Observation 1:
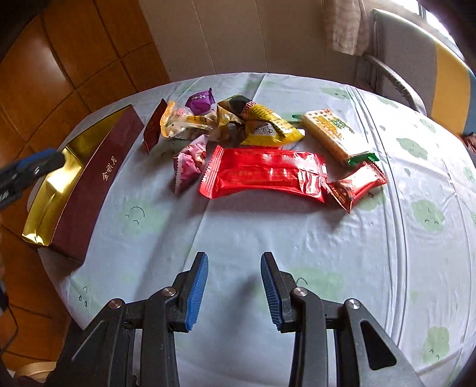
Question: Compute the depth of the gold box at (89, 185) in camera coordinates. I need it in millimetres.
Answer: 178

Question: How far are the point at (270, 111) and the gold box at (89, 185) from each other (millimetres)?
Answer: 234

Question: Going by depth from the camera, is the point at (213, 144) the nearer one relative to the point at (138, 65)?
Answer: Yes

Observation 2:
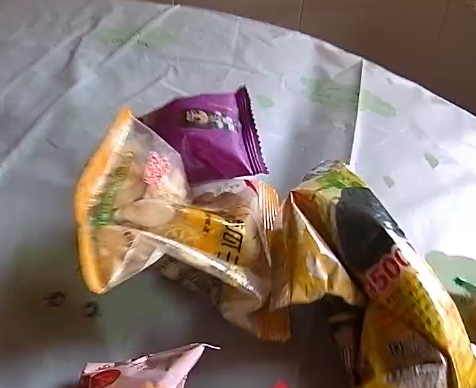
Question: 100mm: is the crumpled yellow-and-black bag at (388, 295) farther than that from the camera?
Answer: Yes

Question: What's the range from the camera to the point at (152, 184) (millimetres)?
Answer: 144

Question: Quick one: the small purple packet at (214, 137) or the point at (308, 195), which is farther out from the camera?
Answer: small purple packet at (214, 137)

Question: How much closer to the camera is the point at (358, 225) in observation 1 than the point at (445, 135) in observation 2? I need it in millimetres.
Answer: 140

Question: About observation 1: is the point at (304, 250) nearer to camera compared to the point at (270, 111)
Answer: Yes

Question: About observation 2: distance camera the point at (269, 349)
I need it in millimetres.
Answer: 146

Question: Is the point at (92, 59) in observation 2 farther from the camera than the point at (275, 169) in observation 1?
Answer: Yes

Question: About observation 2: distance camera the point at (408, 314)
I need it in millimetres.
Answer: 128

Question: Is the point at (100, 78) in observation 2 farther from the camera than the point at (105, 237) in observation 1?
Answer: Yes

